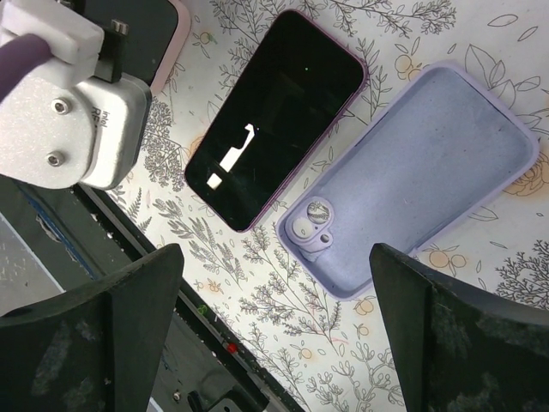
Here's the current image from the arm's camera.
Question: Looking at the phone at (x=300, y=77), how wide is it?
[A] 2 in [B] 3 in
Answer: [B] 3 in

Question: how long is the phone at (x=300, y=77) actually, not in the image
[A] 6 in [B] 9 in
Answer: [A] 6 in

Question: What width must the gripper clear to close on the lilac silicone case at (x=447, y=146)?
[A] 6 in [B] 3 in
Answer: [B] 3 in

